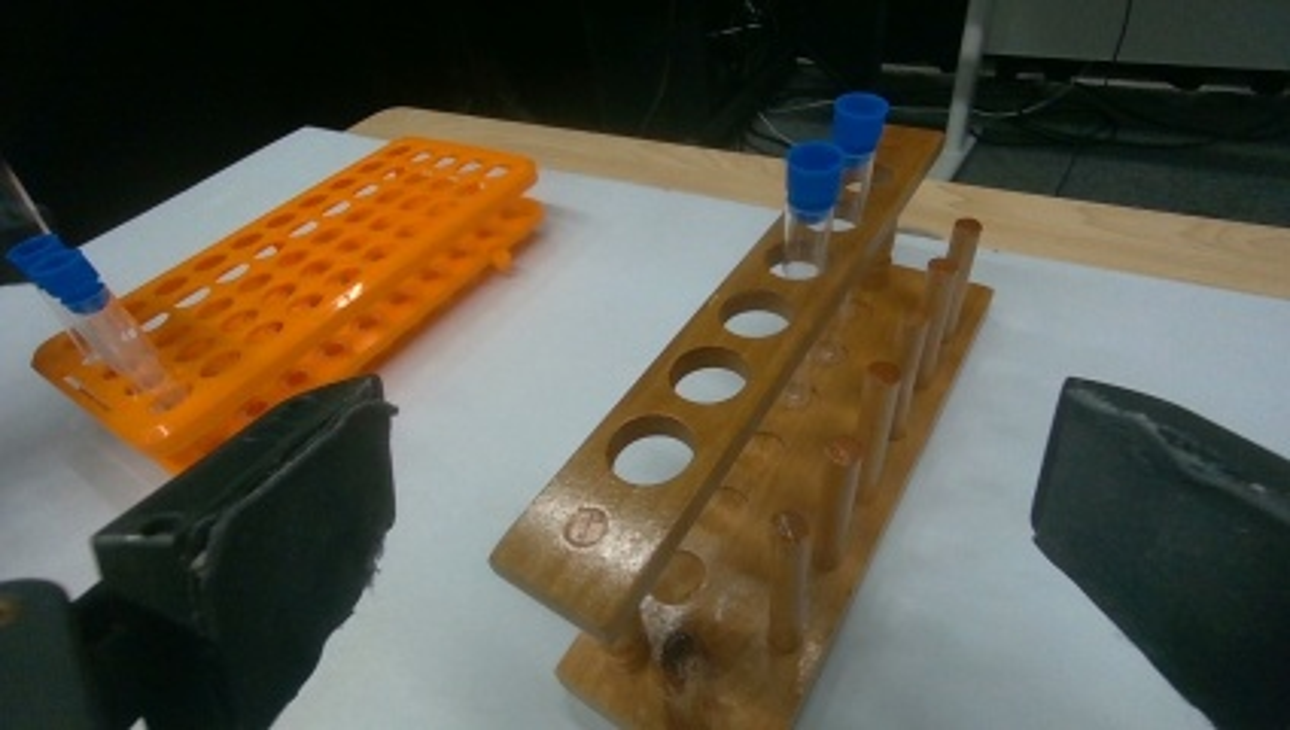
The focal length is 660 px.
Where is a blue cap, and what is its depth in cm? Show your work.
Position in the image: (813, 156)
Opposite edges: (815, 141), (815, 211)
Apparent size = 211 − 141 = 70 px
Actual size ≈ 2.0 cm
Distance from the camera = focal length × actual size / apparent size = 660 × 2.0 / 70 = 18.9 cm
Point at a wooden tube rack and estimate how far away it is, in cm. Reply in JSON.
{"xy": [722, 533], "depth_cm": 22.8}
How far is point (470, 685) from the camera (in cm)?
21.7
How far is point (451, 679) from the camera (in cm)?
21.9
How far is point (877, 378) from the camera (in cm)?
19.1
